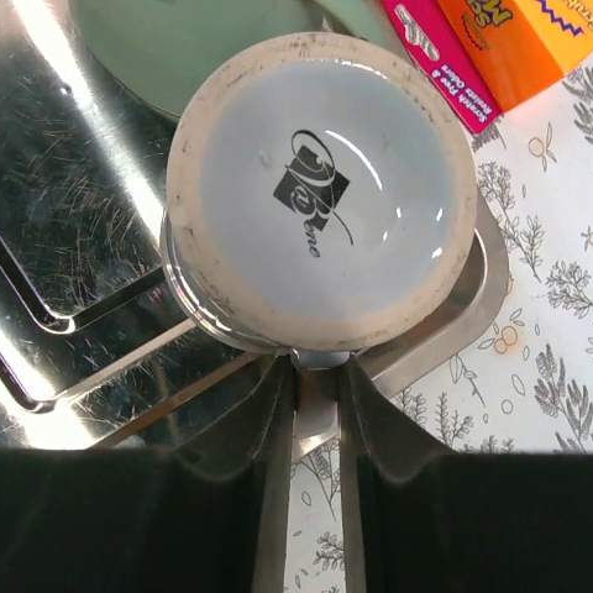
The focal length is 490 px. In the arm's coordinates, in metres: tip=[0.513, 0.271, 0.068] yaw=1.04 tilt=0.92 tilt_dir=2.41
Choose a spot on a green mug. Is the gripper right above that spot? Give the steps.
Green mug: at (161, 46)
Where the gripper would land: (317, 364)
Gap right in the image: about -0.050 m
Gap up in the image: about 0.117 m
Image right, in the arm's axes = (cos(yaw), sin(yaw)) = (cos(1.04), sin(1.04)) = (0.506, 0.862)
Image up, in the arm's axes = (-sin(yaw), cos(yaw)) = (-0.862, 0.506)
Move = gap right * image right + gap up * image up = -0.050 * (0.506, 0.862) + 0.117 * (-0.862, 0.506) = (-0.126, 0.016) m
New position = tip + move = (0.513, 0.271) + (-0.126, 0.016) = (0.387, 0.287) m
Distance to move = sqrt((-0.126)^2 + 0.016^2) = 0.127 m
Lined up (within 0.02 m)? 0.127 >= 0.02, so no
